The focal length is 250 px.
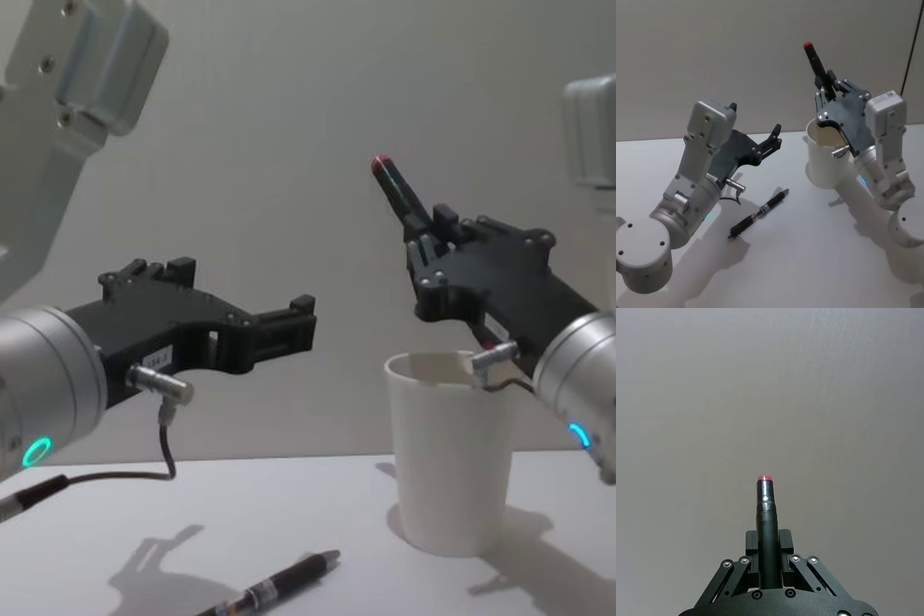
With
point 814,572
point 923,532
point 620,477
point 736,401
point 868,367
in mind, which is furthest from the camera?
point 620,477

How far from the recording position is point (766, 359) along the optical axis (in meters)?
0.307

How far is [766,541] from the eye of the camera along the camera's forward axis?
0.147m

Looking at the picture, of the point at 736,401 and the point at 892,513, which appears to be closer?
the point at 892,513

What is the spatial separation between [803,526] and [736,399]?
17.2 centimetres

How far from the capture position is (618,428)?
14.03 inches

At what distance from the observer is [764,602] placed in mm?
99

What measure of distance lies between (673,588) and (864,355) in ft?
1.186

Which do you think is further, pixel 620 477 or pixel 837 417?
pixel 620 477

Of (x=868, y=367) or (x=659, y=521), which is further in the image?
(x=659, y=521)

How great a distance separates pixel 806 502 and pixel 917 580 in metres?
0.132

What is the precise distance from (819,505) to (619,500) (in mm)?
274

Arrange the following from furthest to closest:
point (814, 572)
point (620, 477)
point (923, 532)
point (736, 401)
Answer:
point (620, 477) > point (736, 401) > point (923, 532) > point (814, 572)

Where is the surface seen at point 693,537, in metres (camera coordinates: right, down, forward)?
(-0.097, 0.096, 0.317)

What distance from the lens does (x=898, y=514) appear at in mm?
261

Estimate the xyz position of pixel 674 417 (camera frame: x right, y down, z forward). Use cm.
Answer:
(-12.8, -6.0, 33.5)

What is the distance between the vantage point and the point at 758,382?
12.12 inches

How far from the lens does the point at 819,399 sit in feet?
0.945

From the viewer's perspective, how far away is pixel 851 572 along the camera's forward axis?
10.57 inches

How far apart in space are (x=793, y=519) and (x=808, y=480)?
0.156ft

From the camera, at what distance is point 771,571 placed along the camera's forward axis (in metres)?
0.137

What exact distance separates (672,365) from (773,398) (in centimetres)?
15.4

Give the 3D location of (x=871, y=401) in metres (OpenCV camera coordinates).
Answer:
(0.109, -0.065, 0.274)
